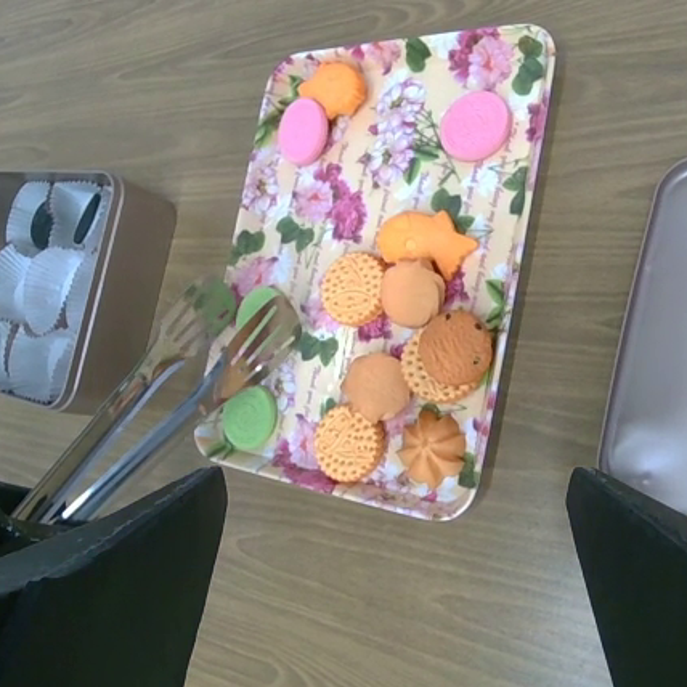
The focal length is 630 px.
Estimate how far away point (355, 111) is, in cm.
42.0
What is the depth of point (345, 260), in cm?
39.6
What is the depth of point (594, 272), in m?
0.34
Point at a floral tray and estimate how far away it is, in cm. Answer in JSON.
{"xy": [384, 164], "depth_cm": 40.5}
